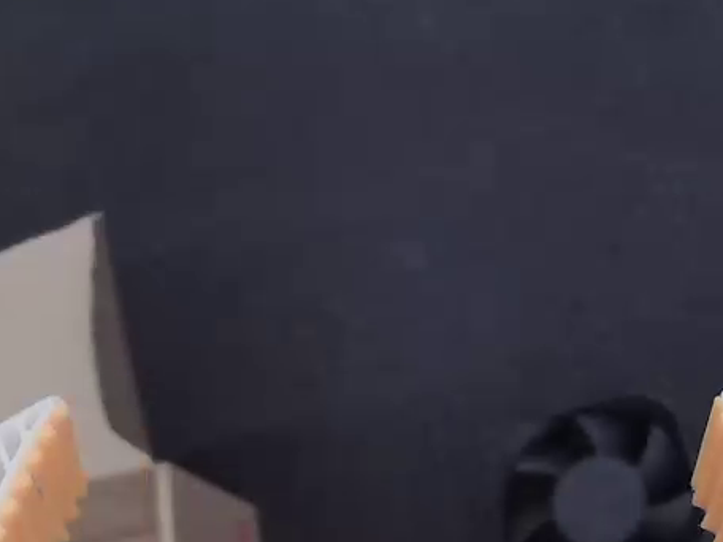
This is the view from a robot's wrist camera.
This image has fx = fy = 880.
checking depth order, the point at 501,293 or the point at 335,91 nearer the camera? The point at 501,293
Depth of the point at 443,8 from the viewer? 23.4 in
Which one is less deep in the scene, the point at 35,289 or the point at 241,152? The point at 35,289
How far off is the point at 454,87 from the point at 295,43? 5.8 in
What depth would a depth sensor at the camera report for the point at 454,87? 21.8 in
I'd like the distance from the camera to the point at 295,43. 25.0 in
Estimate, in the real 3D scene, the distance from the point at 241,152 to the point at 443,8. 6.9 in
